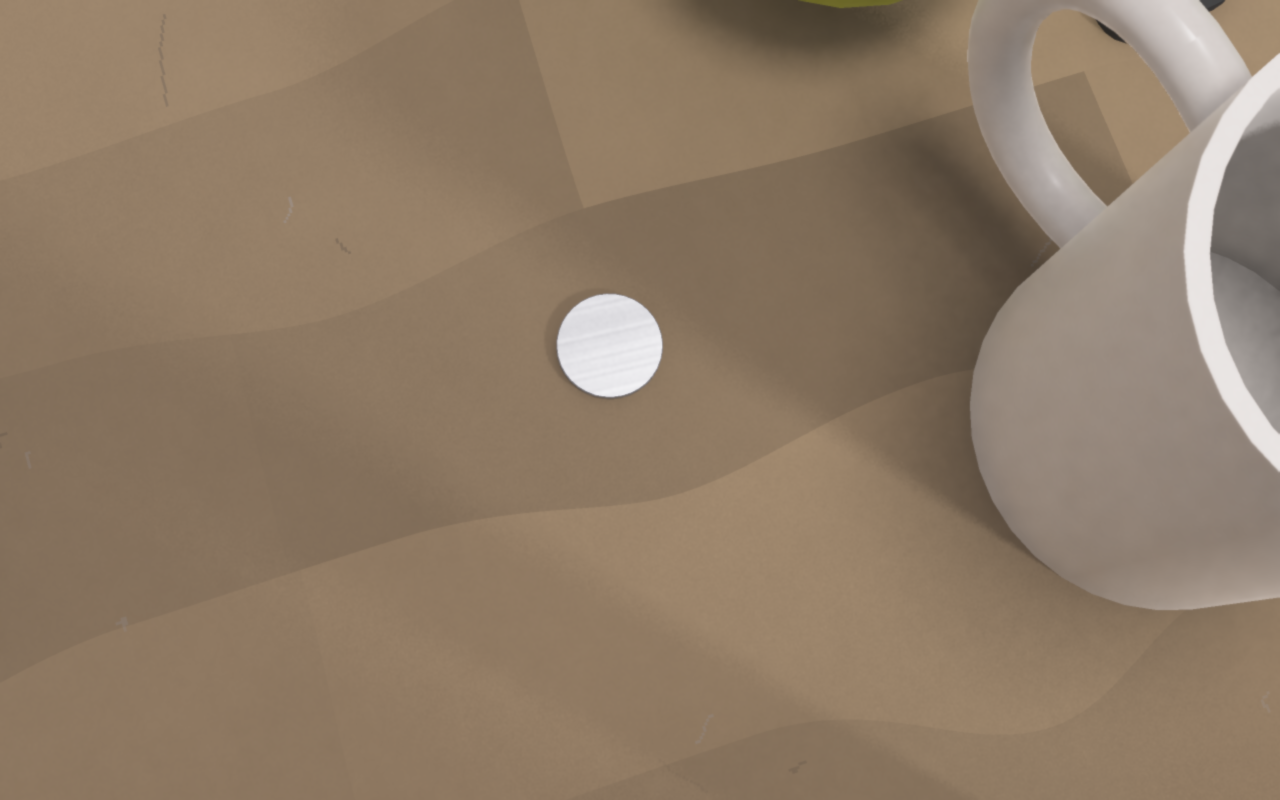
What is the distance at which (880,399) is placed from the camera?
11.54 inches

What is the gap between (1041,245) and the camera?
0.982ft

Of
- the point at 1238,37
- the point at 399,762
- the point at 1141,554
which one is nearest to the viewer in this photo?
the point at 1141,554

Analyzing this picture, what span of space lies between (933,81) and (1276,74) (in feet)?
0.363

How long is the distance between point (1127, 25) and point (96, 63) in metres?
0.180

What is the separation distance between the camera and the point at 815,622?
28.6 cm

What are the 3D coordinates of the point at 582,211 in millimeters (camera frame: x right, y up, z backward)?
(-10, 34, -296)

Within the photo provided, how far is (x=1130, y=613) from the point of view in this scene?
11.36 inches

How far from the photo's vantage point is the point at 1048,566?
289mm

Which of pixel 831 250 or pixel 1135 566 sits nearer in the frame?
pixel 1135 566

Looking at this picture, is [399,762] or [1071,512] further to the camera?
[399,762]

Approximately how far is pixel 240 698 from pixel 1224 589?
15.8 centimetres

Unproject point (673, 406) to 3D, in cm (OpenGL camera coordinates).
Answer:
(0.6, -0.1, -29.1)

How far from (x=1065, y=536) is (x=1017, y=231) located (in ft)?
0.200

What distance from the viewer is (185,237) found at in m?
0.292

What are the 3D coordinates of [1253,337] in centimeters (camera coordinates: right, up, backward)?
(10.8, 1.1, -29.4)

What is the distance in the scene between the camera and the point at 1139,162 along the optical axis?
0.303 m

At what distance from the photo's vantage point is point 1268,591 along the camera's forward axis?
24.1 cm

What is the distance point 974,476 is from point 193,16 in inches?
6.35

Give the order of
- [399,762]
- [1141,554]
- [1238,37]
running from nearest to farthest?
[1141,554] < [399,762] < [1238,37]

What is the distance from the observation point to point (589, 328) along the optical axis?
0.291 meters

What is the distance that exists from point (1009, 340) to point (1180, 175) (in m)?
0.073
